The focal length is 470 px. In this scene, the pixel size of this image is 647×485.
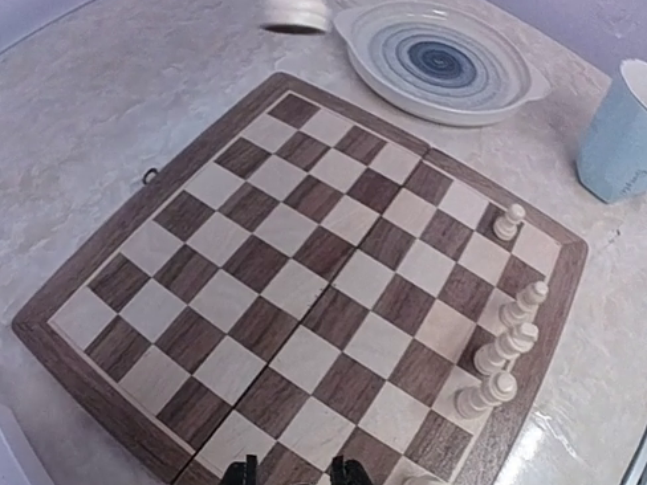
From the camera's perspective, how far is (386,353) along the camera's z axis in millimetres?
258

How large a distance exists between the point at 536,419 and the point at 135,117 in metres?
0.387

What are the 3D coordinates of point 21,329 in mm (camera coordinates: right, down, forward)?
(-183, 53, 241)

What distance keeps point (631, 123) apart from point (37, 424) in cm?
45.9

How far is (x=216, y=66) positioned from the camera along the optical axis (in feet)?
1.355

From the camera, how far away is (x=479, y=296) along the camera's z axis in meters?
0.283

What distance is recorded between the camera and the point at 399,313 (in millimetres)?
272

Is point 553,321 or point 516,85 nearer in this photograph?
point 553,321

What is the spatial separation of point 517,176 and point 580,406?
0.194 meters

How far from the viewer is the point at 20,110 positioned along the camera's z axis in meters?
0.369

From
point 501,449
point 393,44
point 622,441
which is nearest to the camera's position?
point 501,449

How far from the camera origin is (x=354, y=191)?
315mm

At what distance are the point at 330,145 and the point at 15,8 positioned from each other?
432mm

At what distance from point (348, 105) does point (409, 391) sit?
22.4cm

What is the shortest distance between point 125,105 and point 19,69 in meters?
0.160

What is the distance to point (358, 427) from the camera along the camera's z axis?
0.235 metres

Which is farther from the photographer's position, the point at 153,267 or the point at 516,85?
the point at 516,85

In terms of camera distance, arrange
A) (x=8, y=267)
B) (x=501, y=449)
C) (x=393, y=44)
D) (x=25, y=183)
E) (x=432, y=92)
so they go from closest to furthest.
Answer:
1. (x=501, y=449)
2. (x=8, y=267)
3. (x=25, y=183)
4. (x=432, y=92)
5. (x=393, y=44)

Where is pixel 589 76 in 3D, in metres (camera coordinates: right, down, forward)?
(0.323, -0.199, 0.479)

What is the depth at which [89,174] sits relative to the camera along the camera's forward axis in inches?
13.24

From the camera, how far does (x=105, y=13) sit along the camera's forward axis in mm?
459

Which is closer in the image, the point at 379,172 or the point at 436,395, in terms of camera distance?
the point at 436,395

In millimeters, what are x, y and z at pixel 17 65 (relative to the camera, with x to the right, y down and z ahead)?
(-325, -194, 404)
